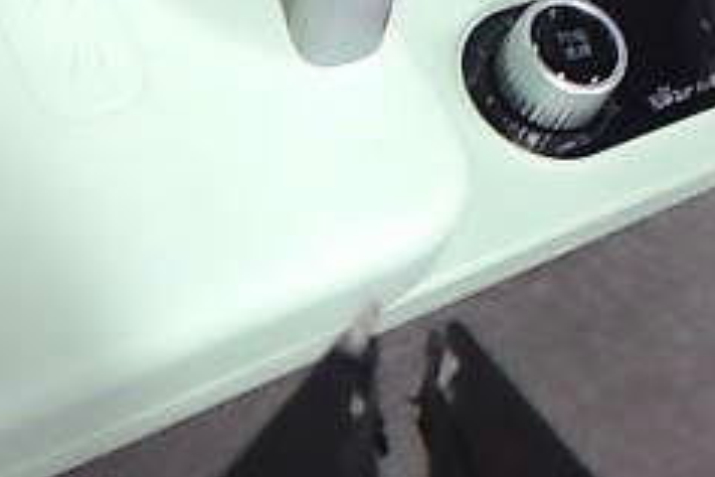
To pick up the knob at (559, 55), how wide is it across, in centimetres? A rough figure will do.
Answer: 3 cm
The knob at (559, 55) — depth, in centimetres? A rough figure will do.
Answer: 37 cm
